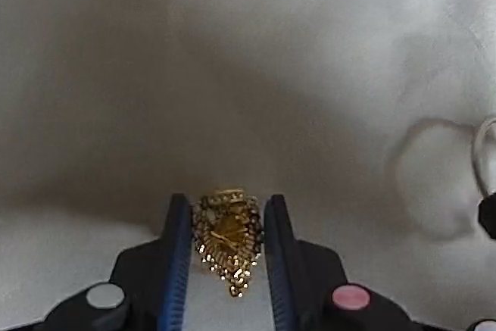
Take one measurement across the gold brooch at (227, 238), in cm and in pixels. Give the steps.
True span ≈ 2.9 cm
Edges: (227, 188), (227, 291)
Span in the image = 291 - 188 = 103 px
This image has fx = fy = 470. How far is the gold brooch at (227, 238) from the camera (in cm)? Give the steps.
Distance = focal length × true span / span in the image = 470 × 2.9 / 103 = 13.2 cm
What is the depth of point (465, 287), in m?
0.141
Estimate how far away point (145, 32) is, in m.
0.164
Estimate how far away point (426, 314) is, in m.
0.136
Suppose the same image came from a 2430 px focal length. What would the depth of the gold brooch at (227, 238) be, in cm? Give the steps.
Distance = focal length × true span / span in the image = 2430 × 2.9 / 103 = 68.4 cm
